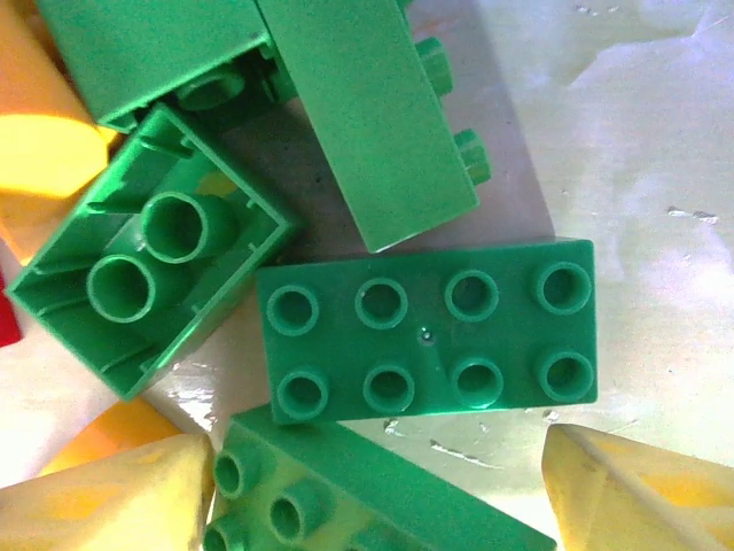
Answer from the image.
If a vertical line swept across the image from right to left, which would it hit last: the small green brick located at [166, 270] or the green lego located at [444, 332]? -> the small green brick
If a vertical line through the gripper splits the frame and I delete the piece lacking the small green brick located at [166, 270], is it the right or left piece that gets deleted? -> right
